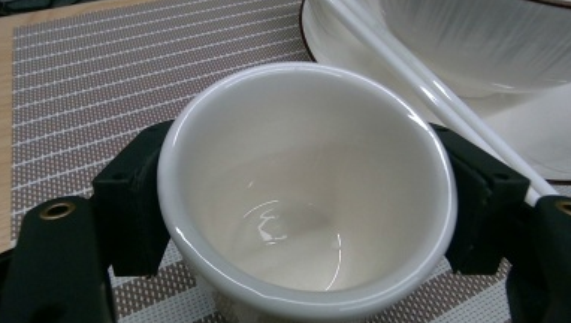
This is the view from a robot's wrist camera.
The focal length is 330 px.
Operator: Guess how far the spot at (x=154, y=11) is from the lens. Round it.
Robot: 22 cm
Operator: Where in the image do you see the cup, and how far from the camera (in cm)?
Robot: (x=304, y=192), 13 cm
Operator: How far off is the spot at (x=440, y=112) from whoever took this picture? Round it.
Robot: 13 cm
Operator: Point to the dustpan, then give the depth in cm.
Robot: I don't see any dustpan in this image.
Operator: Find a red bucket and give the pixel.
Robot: This photo doesn't show any red bucket.
